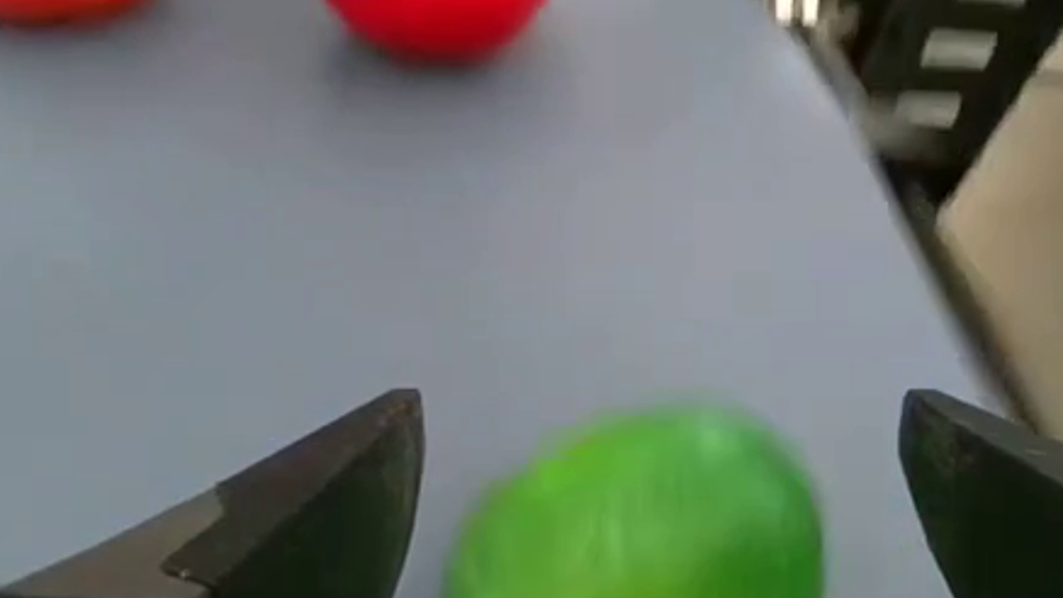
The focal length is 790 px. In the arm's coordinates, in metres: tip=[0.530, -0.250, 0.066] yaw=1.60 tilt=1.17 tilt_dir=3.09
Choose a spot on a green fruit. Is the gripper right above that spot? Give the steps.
Green fruit: pixel (633, 596)
Spot straight below the gripper: (626, 511)
Error right in the picture ≈ 0.001 m
Error up in the picture ≈ -0.012 m
Picture right, in the arm's axes = (cos(yaw), sin(yaw)) = (cos(1.60), sin(1.60)) = (-0.029, 1.000)
Picture up, in the arm's axes = (-sin(yaw), cos(yaw)) = (-1.000, -0.029)
Move = error right × picture right + error up × picture up = 0.001 × (-0.029, 1.000) + (-0.012) × (-1.000, -0.029) = (0.012, 0.001) m
Target = tip + move = (0.530, -0.250) + (0.012, 0.001) = (0.542, -0.249) m
Length of the move = √(0.012² + 0.001²) = 0.012 m
Lined up (within 0.02 m)? 0.012 < 0.02, so yes
